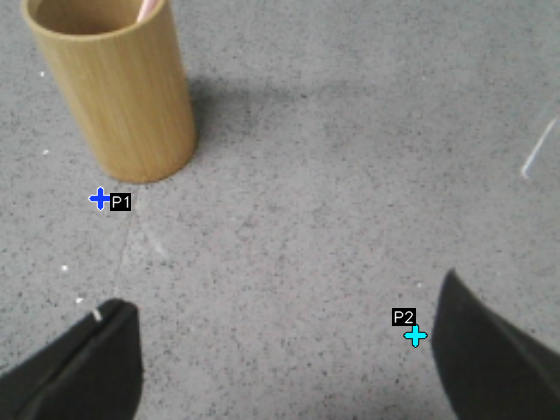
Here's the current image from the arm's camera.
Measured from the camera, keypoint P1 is 35.6 centimetres away.
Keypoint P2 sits 30.2 centimetres from the camera.
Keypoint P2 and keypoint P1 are 23.9 centimetres apart.
